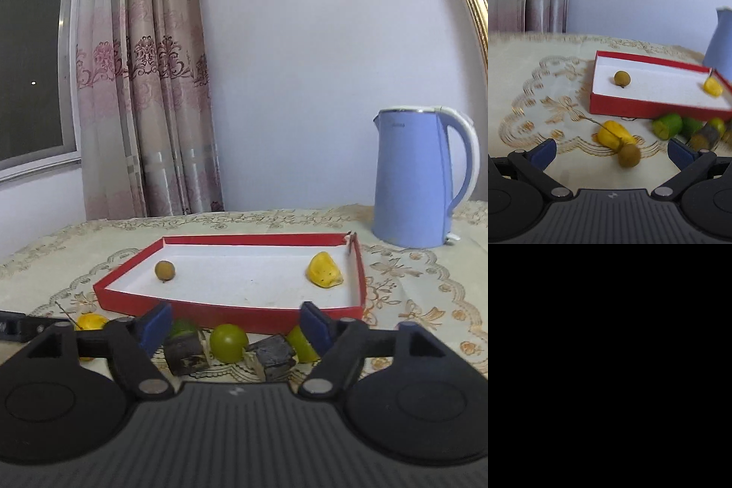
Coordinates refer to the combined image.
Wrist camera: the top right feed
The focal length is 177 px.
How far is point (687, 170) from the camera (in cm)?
7.0
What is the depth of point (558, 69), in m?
0.361
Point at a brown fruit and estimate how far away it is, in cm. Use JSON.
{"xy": [629, 155], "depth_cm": 18.3}
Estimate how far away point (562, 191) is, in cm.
6.1
